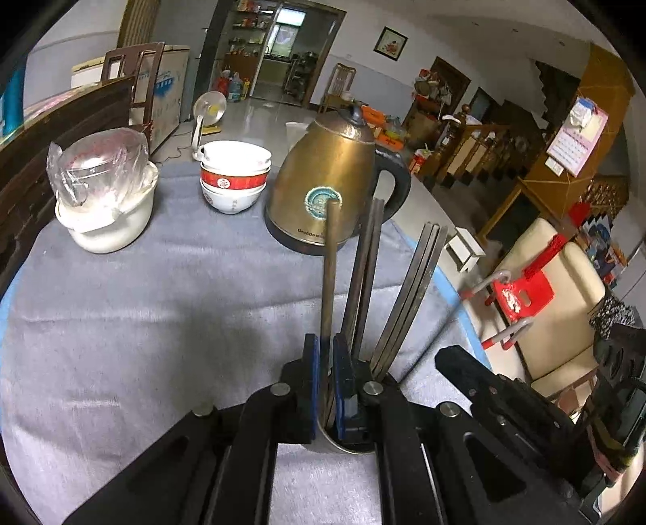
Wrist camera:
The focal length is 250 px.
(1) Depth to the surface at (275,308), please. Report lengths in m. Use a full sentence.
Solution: Along the camera's viewing axis, the surface at (275,308) is 0.321 metres out.
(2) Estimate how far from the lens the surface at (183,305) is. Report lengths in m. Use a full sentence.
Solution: From the viewpoint of this photo, the surface at (183,305) is 0.276 metres away.
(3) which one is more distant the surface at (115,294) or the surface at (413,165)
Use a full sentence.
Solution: Between the surface at (413,165) and the surface at (115,294), the one that lies farther from the camera is the surface at (413,165).
